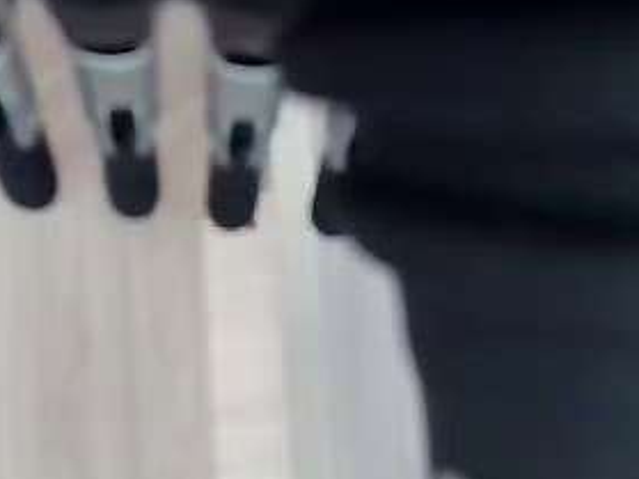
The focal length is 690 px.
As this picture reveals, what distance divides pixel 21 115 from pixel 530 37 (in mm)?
90

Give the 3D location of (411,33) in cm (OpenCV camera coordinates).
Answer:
(0.7, -1.5, 5.9)

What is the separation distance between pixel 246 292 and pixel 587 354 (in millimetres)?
654

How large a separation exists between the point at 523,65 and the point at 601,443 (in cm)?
5.1

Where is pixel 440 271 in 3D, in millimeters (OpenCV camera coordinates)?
(11, 3, 69)

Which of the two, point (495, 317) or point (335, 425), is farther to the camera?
point (335, 425)

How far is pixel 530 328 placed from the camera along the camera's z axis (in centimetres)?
7.4

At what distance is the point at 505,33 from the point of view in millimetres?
56

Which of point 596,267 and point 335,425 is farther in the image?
point 335,425

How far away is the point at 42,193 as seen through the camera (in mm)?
141

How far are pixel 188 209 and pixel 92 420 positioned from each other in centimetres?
26.2

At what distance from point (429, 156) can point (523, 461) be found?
0.048 metres

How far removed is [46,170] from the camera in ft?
0.448

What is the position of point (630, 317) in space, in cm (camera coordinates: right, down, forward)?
(2.8, 0.7, 6.8)

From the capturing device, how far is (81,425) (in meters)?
0.572

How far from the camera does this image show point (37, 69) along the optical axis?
1.577 feet

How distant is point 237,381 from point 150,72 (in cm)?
60.7

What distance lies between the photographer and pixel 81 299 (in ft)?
1.994

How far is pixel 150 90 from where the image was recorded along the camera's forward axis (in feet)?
0.408

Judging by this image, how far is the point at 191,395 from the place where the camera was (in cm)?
68.7
